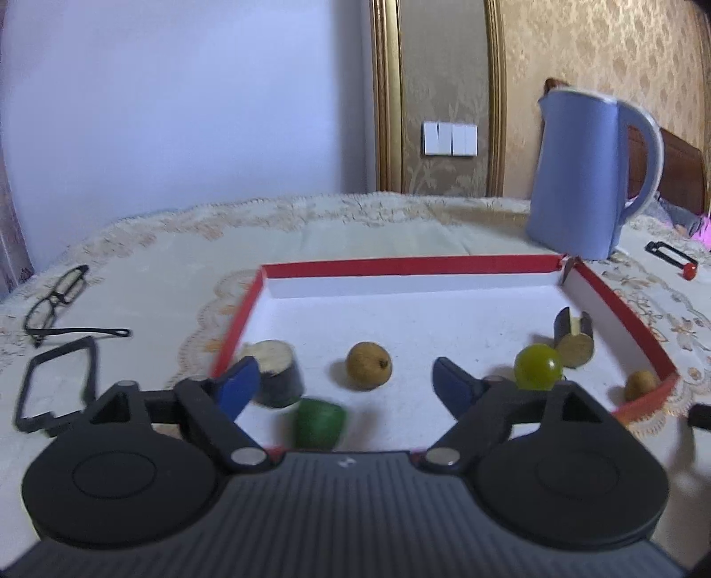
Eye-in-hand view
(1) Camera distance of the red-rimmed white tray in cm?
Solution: 29.2cm or so.
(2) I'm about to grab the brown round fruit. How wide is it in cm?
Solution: Maybe 2.9cm.
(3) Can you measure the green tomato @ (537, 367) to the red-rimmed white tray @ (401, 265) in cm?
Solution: The distance is about 15.1cm.
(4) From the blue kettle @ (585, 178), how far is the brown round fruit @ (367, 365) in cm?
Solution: Somewhere around 37.0cm.
